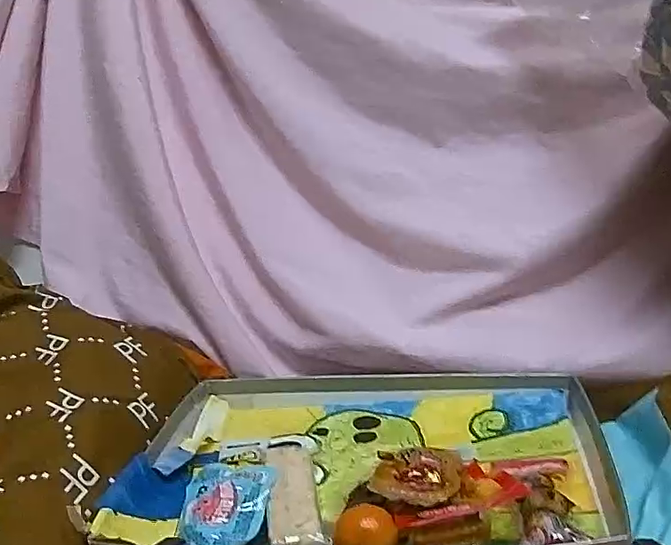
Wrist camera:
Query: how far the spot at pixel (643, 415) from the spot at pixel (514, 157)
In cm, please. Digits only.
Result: 30.9
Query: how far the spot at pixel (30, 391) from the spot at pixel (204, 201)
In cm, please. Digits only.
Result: 28.6
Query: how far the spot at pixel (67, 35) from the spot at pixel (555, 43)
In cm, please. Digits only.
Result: 56.5
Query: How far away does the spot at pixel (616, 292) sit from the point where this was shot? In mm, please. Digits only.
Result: 623
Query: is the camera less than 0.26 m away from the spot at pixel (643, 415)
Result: No.
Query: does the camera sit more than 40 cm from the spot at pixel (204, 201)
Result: Yes.
